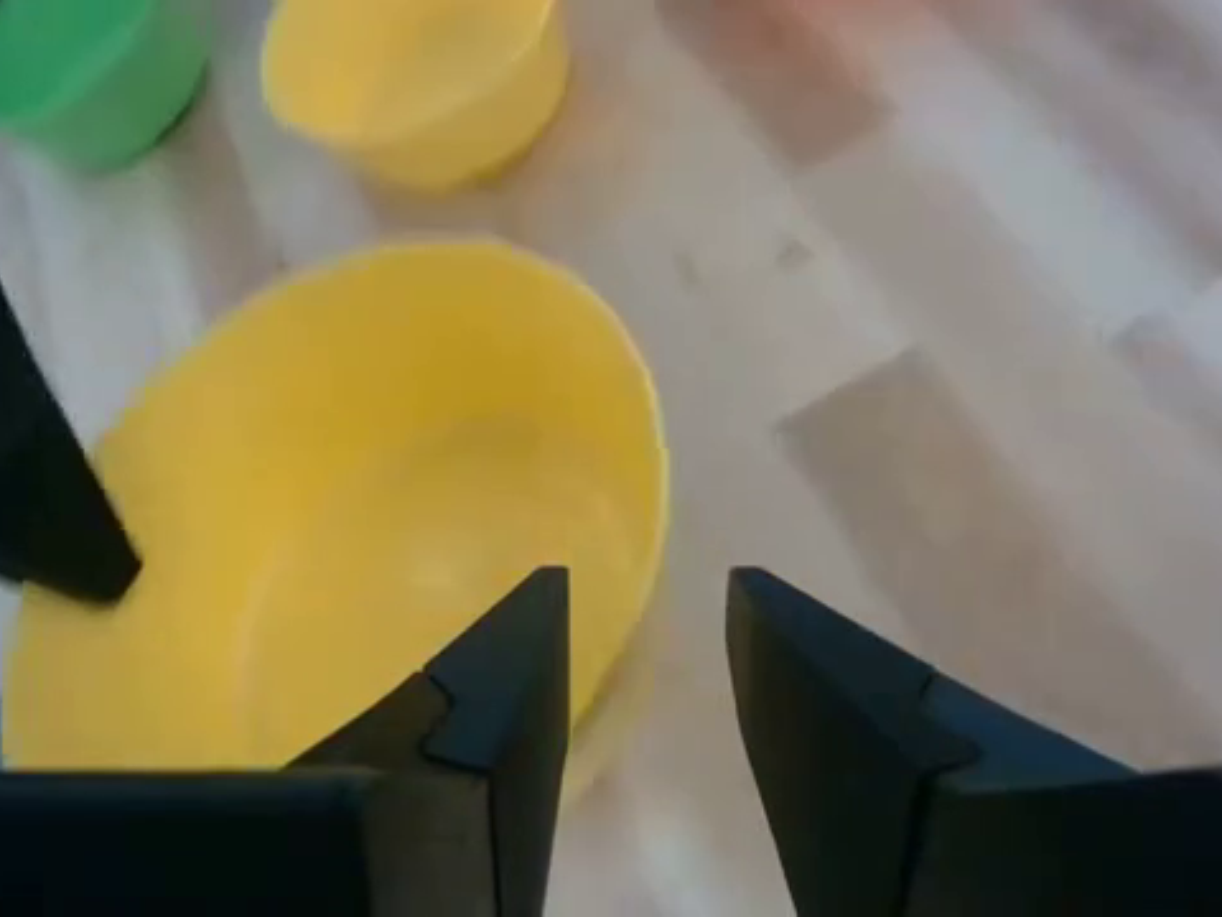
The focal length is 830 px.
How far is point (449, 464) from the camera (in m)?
0.19
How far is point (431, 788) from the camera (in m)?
0.04
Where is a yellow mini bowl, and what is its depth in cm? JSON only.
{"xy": [416, 80], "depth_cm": 34.4}
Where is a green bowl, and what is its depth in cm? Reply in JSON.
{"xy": [67, 49], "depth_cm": 41.3}
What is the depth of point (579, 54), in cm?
32.5
